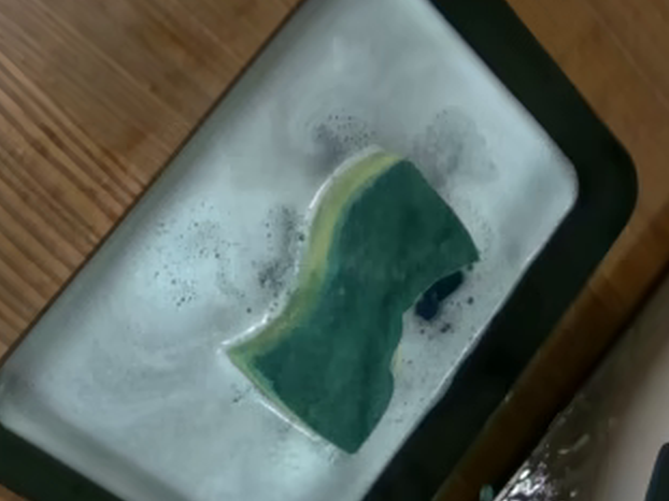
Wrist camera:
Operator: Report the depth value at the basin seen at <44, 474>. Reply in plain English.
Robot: It's about 11.1 inches away.
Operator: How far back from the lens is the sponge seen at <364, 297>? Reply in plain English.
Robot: I'd estimate 11.8 inches.
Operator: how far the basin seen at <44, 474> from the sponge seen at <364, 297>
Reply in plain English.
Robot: My estimate is 6.0 inches.
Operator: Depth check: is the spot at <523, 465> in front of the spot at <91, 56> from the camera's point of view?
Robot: Nope
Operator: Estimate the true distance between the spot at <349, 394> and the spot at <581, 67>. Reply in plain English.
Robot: Roughly 8.2 inches in a straight line.
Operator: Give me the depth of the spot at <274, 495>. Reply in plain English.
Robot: I'd say 12.8 inches.
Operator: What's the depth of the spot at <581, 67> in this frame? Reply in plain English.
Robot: Approximately 14.4 inches.
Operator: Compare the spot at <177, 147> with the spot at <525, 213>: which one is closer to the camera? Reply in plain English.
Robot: The spot at <177, 147> sits closer.
